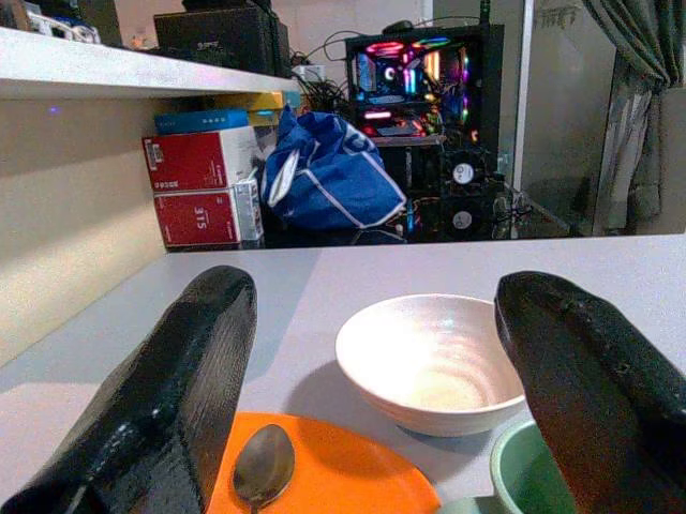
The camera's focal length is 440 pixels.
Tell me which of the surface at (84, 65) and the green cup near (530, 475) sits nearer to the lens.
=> The green cup near (530, 475) is closer.
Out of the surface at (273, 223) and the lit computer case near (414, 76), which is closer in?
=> The closer one is the surface at (273, 223).
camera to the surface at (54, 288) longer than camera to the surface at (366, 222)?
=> no
